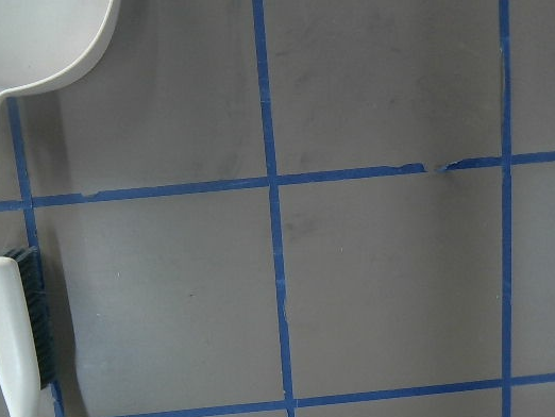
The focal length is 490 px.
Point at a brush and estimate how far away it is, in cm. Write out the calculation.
Pixel: (9, 278)
Edges: (0, 382), (54, 373)
Apparent size = √((54 - 0)² + (382 - 373)²) = 55 px
Physical size ≈ 5.4 cm
Depth = focal length × physical size / apparent size = 490 × 5.4 / 55 = 48.1 cm
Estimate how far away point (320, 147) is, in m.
0.489
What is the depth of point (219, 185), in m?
0.492
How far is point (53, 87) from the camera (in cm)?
45.6
